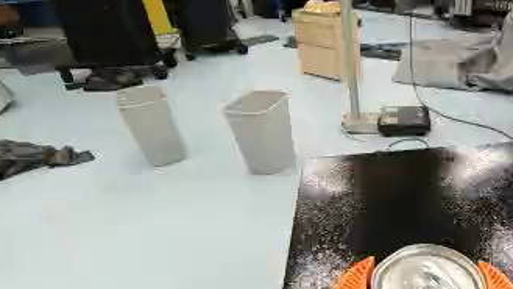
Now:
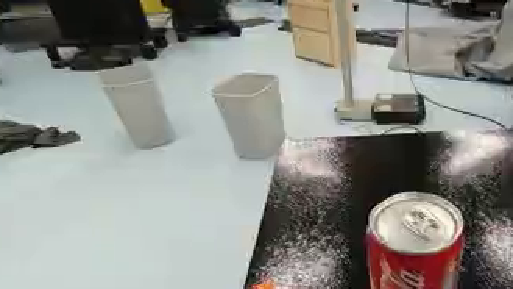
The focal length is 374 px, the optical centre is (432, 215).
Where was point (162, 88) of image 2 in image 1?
[174, 107]
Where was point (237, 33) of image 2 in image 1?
[245, 51]
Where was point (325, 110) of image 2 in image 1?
[332, 124]
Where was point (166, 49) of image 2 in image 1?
[175, 68]
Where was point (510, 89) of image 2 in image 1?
out of view
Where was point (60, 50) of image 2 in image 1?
[73, 72]
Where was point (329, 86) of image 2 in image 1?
[336, 100]
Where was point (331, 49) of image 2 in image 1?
[337, 64]
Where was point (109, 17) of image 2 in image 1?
[121, 39]
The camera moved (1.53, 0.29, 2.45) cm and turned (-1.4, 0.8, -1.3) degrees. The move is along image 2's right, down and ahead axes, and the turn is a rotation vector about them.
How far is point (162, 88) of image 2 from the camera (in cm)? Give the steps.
In image 1: (174, 107)
Lens distortion: small
With the camera's turn undone = (174, 107) rotated by (1.4, -0.8, 1.3) degrees = (167, 90)
Disparity in x = 167 - 162 = 5 px, too small to triangulate
Estimated depth ≈ 285.5 cm
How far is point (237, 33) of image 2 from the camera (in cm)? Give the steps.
In image 1: (245, 51)
Lens distortion: small
With the camera's turn undone = (245, 51) rotated by (1.4, -0.8, 1.3) degrees = (240, 34)
Disparity in x = 240 - 237 = 3 px, too small to triangulate
Estimated depth ≈ 422.1 cm
